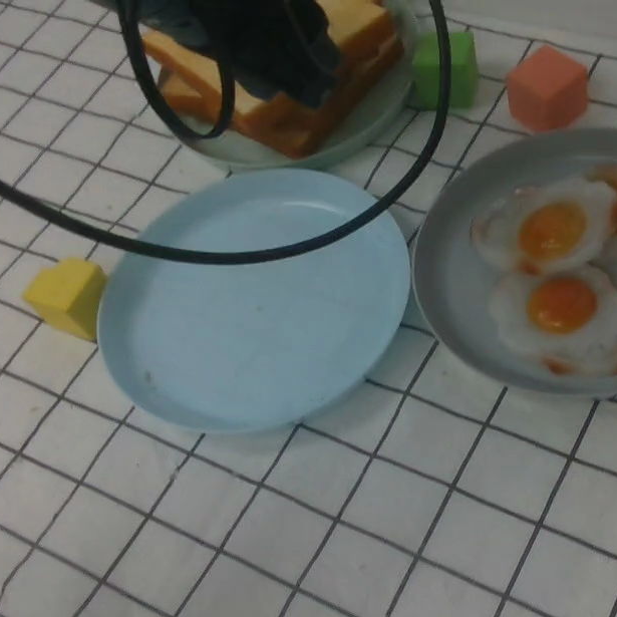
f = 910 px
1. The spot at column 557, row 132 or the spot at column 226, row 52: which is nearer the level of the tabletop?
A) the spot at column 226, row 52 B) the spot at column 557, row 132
B
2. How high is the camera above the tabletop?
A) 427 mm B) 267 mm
A
